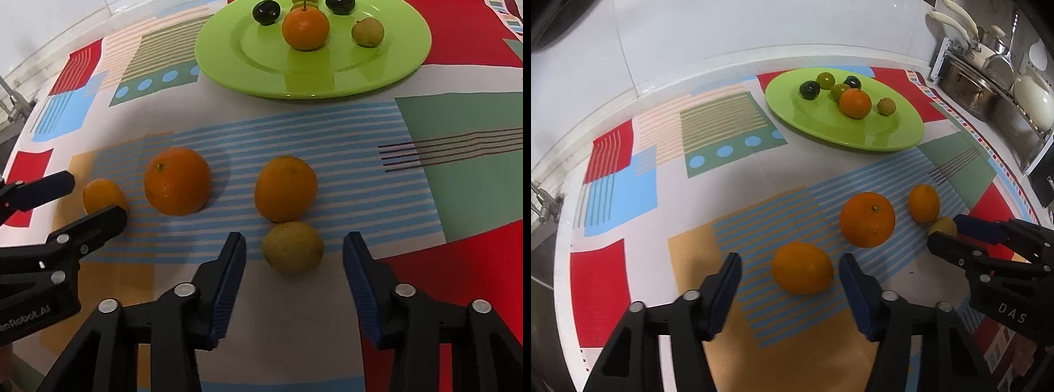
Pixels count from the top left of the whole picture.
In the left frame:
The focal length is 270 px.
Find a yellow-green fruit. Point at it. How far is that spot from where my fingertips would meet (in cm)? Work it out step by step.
Where the fingertips would meet: at (296, 240), depth ~ 12.9 cm
Yellow-green fruit: at (294, 247), depth ~ 11.4 cm
Ahead = object depth - fingertip depth = 11.4 - 12.9 = -1.5 cm
Right of the fingertips ~ -0.1 cm
Down from the fingertips ~ -0.1 cm
Straight-line distance = sqrt(ahead**2 + right**2 + down**2) = sqrt((-1.5)**2 + (-0.1)**2 + (-0.1)**2) = 1.5 cm
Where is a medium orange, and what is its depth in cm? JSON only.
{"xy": [286, 188], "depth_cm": 12.7}
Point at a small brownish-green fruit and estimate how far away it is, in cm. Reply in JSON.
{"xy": [368, 32], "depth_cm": 19.6}
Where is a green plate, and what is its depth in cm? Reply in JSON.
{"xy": [400, 58], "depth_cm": 18.3}
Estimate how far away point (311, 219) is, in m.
0.143
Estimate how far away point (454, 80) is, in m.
0.188
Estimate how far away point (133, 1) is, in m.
0.280
